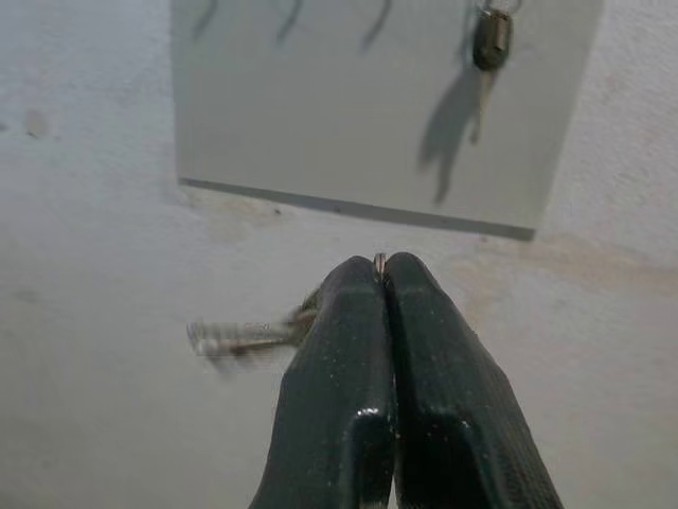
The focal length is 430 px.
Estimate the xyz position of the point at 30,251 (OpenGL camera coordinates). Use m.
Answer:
(-0.308, -0.002, -0.426)

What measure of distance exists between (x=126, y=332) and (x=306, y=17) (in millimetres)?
340

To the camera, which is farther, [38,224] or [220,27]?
[38,224]

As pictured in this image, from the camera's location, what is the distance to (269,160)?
0.33 metres

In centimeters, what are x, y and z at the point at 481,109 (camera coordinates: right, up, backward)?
(9.1, 9.0, -27.4)

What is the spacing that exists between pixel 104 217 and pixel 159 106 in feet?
0.40

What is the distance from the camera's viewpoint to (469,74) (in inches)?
10.56

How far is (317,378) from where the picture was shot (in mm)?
61

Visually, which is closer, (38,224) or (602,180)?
(602,180)

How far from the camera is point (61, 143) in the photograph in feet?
1.22

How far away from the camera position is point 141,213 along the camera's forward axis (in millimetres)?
376

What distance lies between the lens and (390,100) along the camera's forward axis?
286 millimetres

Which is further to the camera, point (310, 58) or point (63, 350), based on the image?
point (63, 350)

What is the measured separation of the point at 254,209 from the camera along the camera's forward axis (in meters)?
0.34

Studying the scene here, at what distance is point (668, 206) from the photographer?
0.27 metres

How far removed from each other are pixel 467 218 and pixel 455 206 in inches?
0.51

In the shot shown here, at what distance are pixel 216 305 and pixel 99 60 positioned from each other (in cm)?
22.0

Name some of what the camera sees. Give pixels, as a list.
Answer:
- small key (245, 335)
